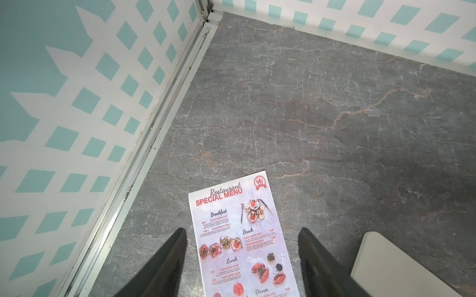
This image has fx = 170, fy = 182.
[request] How close are the fingertips to the pinkish Special Menu at (239,236), distance-wise? No need to be exact.
[reply] 19 cm
